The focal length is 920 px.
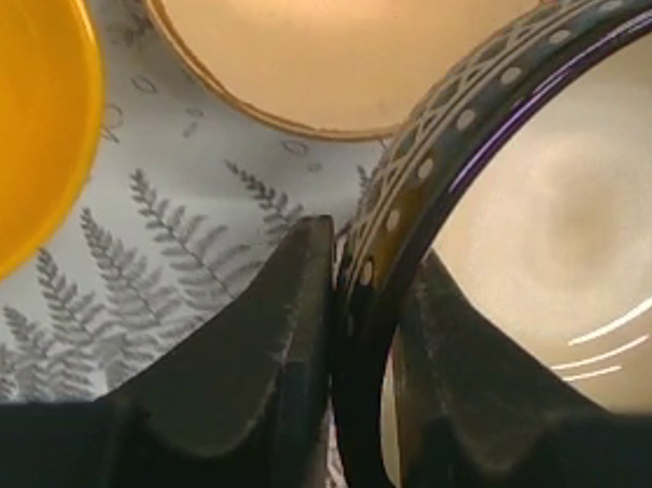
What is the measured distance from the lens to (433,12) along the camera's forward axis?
253mm

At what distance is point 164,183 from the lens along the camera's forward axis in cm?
29.1

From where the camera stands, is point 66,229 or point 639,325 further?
point 66,229

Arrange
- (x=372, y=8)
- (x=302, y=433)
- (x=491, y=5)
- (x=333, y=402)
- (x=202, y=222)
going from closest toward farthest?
(x=302, y=433) < (x=333, y=402) < (x=491, y=5) < (x=372, y=8) < (x=202, y=222)

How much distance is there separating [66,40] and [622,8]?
151 millimetres

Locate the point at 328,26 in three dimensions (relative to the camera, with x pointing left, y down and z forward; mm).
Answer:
(-1, -65, 269)

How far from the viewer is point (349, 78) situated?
246 millimetres

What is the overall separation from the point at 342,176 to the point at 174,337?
75 millimetres

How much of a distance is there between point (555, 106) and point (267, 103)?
9.2 centimetres

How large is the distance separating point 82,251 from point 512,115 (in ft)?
0.69

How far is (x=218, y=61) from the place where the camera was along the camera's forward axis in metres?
0.23

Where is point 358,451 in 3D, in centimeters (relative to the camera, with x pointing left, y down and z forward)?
(-0.4, 2.6, 12.1)

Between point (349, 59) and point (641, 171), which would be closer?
point (641, 171)

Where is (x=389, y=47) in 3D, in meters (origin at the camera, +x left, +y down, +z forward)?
(-0.018, -0.055, 0.253)

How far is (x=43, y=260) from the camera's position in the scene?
28.9 cm

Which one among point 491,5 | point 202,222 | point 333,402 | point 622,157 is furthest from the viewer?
point 202,222

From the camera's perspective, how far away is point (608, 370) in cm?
17.7

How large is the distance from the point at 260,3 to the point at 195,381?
19.5 centimetres

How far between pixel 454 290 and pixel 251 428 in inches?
1.93

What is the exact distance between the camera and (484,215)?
167 millimetres

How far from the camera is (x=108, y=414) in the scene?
0.04 m

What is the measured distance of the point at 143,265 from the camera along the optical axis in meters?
0.30
